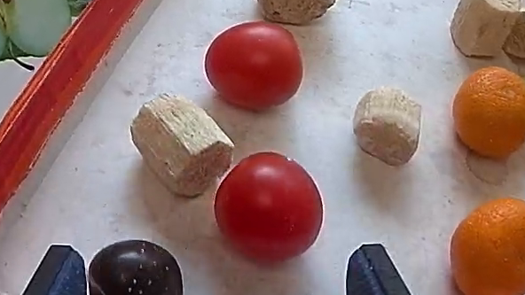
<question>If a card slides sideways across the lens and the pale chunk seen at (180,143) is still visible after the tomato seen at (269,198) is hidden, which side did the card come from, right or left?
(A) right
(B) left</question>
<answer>A</answer>
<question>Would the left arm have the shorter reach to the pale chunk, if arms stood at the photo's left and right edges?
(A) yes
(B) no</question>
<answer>A</answer>
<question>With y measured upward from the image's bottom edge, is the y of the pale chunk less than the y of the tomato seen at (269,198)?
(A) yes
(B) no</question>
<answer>B</answer>
